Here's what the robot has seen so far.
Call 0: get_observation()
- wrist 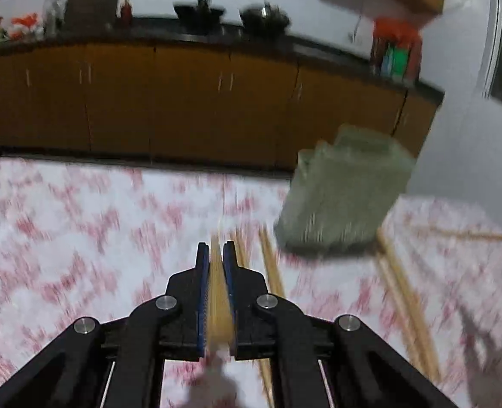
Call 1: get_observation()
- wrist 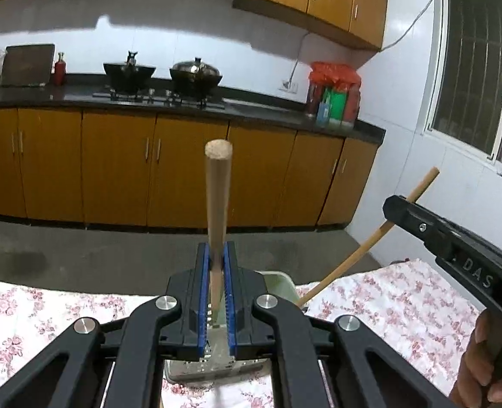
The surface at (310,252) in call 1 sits 1.737 m from the camera.
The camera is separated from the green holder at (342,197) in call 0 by 0.267 m.
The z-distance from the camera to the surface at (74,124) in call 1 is 1.037 m.
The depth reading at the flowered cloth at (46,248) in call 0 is 0.226 m.
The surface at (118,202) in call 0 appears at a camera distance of 0.315 m.
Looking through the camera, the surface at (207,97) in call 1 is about 1.622 m away.
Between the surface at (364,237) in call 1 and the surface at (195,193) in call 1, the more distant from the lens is the surface at (364,237) in call 1.
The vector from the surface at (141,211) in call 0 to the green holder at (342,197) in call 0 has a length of 0.238 m.
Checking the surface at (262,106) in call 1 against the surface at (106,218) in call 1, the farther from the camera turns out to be the surface at (262,106) in call 1.
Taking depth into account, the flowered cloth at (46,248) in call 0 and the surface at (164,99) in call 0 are 1.221 m apart.
